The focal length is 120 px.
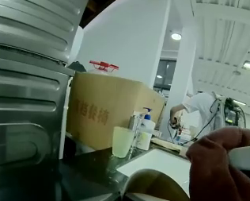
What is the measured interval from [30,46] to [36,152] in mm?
441

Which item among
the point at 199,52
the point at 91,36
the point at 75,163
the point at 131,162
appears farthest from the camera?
the point at 199,52

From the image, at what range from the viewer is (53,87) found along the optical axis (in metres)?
0.490

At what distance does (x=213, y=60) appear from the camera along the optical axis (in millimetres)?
3082

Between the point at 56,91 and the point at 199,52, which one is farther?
the point at 199,52

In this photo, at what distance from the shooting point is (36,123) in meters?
0.432

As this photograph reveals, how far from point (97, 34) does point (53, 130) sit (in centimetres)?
163.4

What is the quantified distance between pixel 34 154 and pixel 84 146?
14.10 inches

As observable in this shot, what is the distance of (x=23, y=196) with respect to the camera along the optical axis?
4.70 inches

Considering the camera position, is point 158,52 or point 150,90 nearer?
point 150,90

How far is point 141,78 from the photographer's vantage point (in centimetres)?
126.0

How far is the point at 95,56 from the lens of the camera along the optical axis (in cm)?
164.5

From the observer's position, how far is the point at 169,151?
64.3cm

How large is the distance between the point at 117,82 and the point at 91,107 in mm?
221

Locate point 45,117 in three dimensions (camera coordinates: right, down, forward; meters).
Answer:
(-0.350, 0.056, 0.469)

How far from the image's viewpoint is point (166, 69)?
5.428m

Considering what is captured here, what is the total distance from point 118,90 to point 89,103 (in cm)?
21.7

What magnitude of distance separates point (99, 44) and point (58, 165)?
1.689 meters

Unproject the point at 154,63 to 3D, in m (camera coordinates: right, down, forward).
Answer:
(0.294, -0.372, 1.228)

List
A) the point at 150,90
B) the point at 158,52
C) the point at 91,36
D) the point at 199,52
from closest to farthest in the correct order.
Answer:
1. the point at 150,90
2. the point at 158,52
3. the point at 91,36
4. the point at 199,52

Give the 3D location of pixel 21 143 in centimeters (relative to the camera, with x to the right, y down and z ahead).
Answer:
(-43.1, 14.7, 37.3)

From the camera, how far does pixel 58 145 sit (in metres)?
0.532

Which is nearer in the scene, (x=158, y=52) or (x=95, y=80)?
(x=95, y=80)
